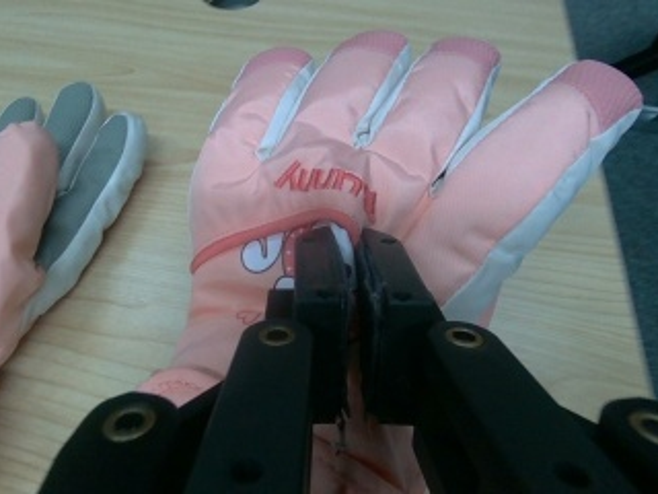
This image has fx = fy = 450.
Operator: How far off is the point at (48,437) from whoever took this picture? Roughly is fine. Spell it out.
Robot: Seventeen centimetres
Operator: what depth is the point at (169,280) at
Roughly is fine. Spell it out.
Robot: Twenty-one centimetres
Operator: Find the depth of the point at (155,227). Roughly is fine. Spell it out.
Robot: Twenty-three centimetres
